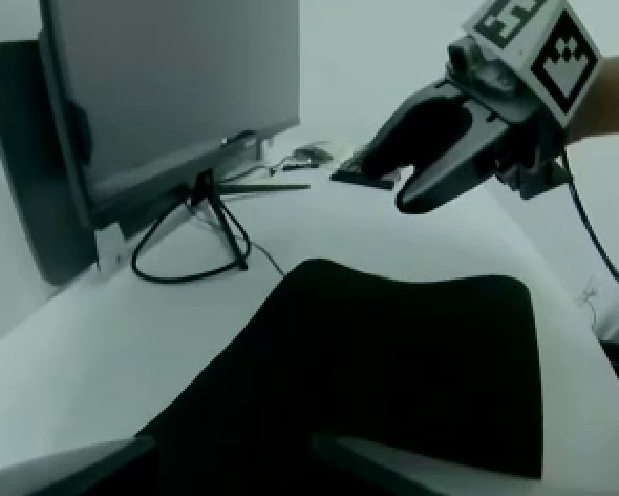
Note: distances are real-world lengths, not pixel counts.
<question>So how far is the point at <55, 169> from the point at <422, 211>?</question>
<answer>Roughly 12.9 inches.</answer>
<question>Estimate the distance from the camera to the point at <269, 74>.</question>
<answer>Roughly 20.6 inches.</answer>
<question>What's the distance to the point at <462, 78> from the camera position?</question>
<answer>Roughly 10.1 inches.</answer>
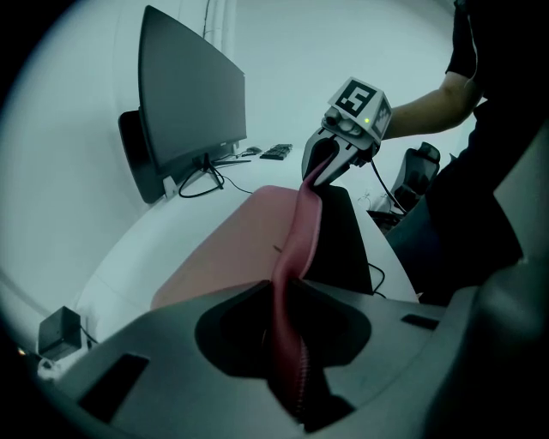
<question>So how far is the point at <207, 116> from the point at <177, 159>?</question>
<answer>Roughly 7.7 inches.</answer>
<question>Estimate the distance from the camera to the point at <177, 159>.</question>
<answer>Roughly 9.8 inches.</answer>
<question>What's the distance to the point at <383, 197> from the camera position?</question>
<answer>Roughly 56.6 inches.</answer>
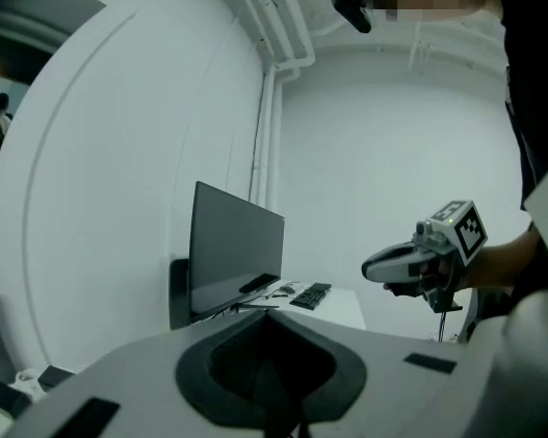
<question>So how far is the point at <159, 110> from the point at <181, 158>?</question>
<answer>Roughly 8.1 inches.</answer>
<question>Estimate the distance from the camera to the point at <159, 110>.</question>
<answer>Roughly 17.3 inches.</answer>
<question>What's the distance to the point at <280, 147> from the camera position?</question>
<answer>Roughly 55.0 inches.</answer>
